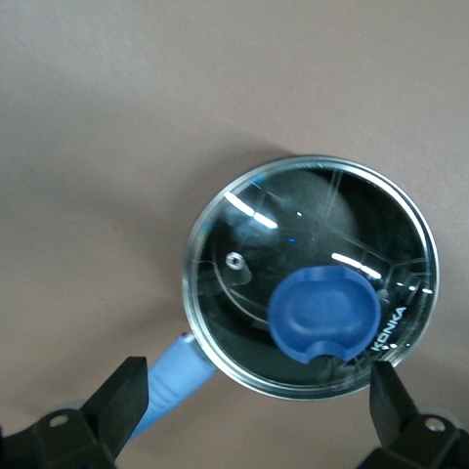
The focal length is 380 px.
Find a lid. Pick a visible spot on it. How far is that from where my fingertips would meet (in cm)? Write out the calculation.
Where the fingertips would meet: pixel (259, 381), depth ~ 16.4 cm
Lid: pixel (301, 212), depth ~ 30.2 cm
Ahead = object depth - fingertip depth = 30.2 - 16.4 = 13.8 cm
Right of the fingertips ~ 2.5 cm
Down from the fingertips ~ -8.3 cm
Distance = sqrt(ahead**2 + right**2 + down**2) = sqrt(13.8**2 + 2.5**2 + (-8.3)**2) = 16.3 cm
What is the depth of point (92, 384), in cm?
35.2
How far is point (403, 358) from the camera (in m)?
0.253
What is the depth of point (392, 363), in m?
0.253
